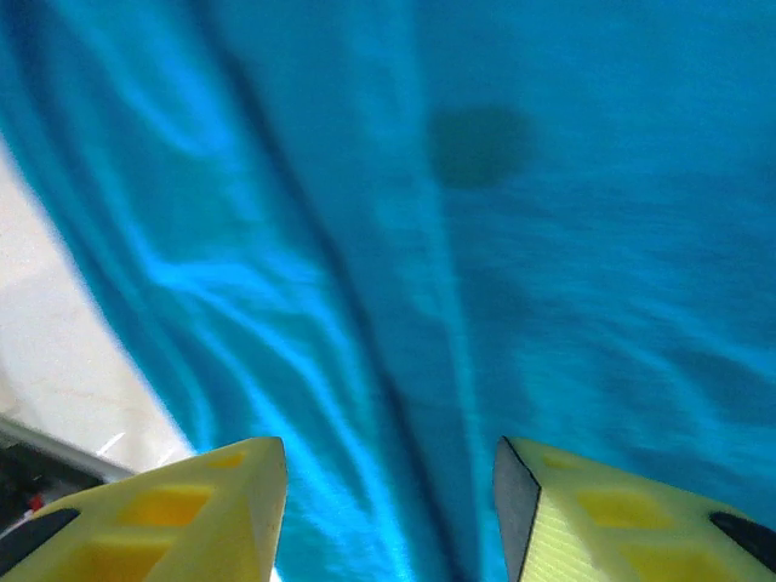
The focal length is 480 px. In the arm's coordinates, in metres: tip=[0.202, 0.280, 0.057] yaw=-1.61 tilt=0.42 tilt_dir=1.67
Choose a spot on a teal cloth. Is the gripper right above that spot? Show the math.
Teal cloth: at (389, 235)
Where the gripper would land: (447, 360)
Error right in the image ~ -0.017 m
Error up in the image ~ 0.030 m
Image right, in the arm's axes = (cos(yaw), sin(yaw)) = (cos(-1.61), sin(-1.61)) = (-0.039, -0.999)
Image up, in the arm's axes = (-sin(yaw), cos(yaw)) = (0.999, -0.039)
Move = error right * image right + error up * image up = -0.017 * (-0.039, -0.999) + 0.030 * (0.999, -0.039) = (0.031, 0.016) m
Target = tip + move = (0.202, 0.280) + (0.031, 0.016) = (0.233, 0.296) m
Distance to move = sqrt(0.031**2 + 0.016**2) = 0.035 m
Lined up (within 0.02 m)? 0.035 >= 0.02, so no
